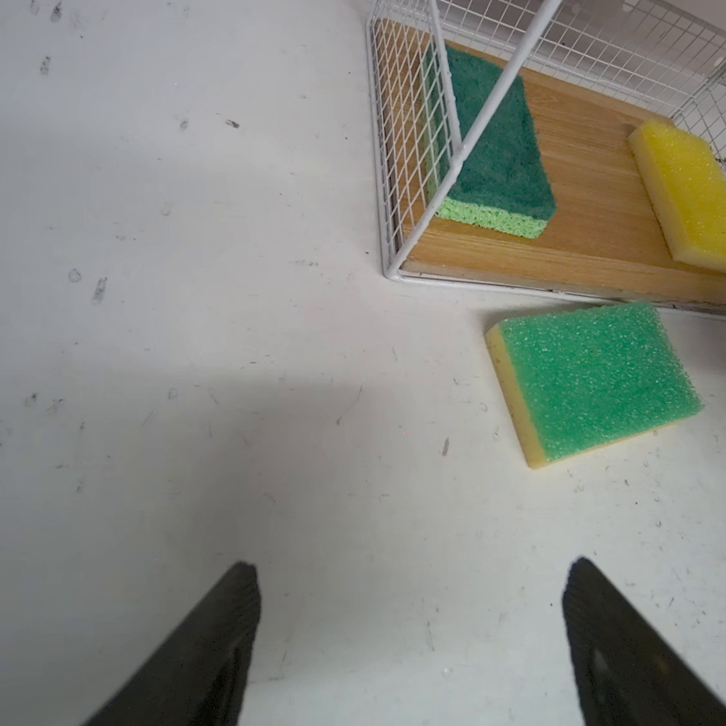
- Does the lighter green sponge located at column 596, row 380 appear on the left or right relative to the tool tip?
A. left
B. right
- B
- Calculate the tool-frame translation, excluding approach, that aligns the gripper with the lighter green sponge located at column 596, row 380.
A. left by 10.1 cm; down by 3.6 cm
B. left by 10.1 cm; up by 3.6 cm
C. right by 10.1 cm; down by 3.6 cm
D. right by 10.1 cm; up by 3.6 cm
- C
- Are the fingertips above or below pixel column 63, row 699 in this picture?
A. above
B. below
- A
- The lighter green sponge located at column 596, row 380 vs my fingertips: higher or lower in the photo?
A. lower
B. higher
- B
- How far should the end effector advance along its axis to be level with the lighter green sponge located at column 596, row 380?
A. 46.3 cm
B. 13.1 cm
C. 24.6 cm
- B
